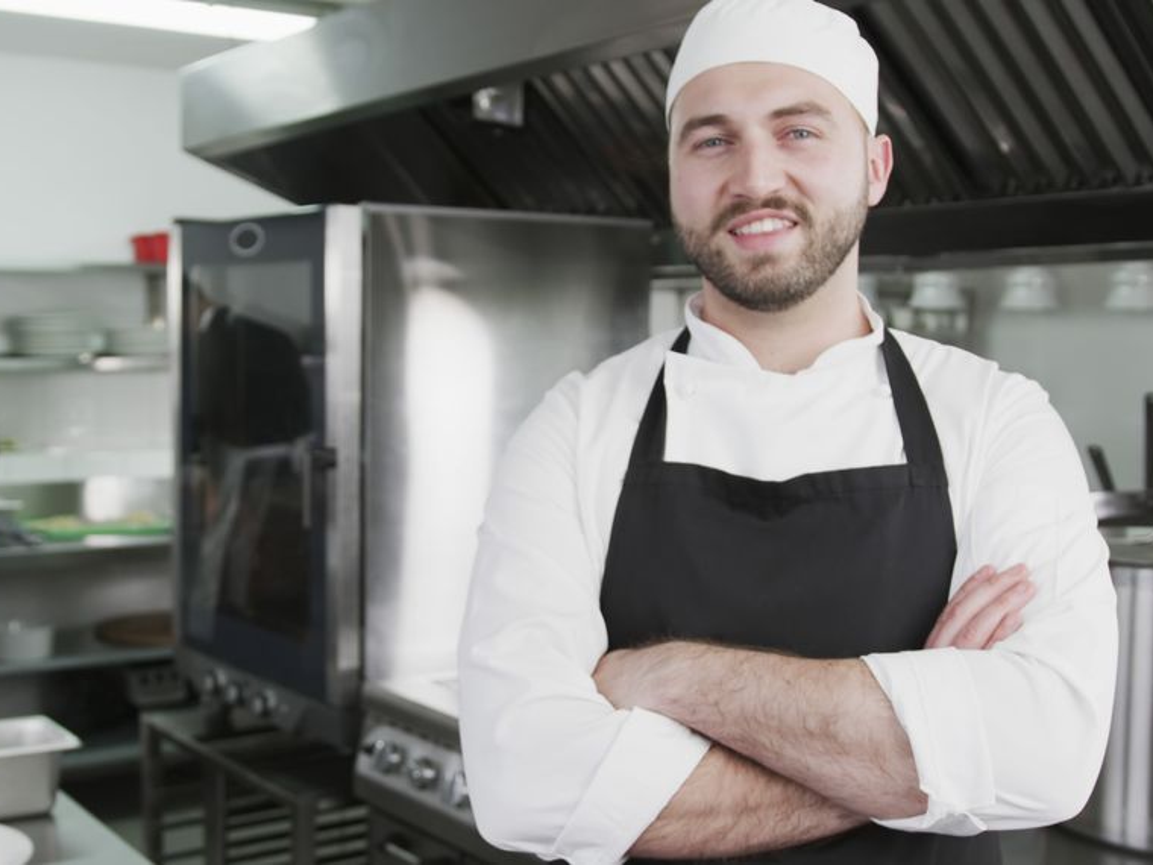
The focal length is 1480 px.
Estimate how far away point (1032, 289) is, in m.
2.791
